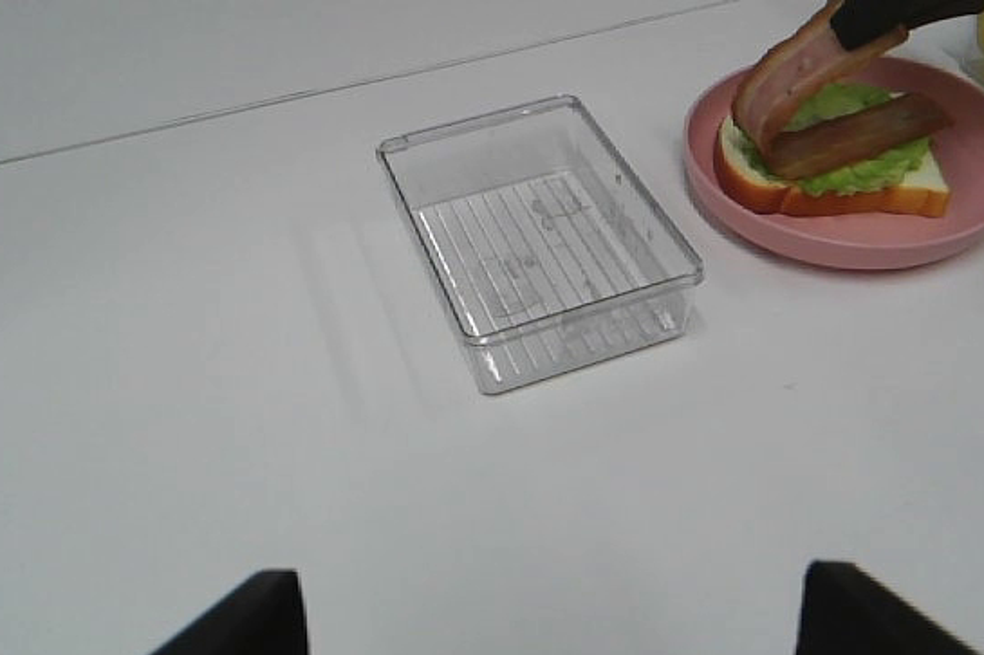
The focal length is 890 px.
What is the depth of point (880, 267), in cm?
51.5
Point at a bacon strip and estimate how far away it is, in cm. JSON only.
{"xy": [827, 145], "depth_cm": 55.4}
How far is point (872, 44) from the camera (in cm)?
48.4
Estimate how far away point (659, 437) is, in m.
0.452
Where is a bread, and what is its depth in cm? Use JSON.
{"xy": [919, 193], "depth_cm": 54.0}
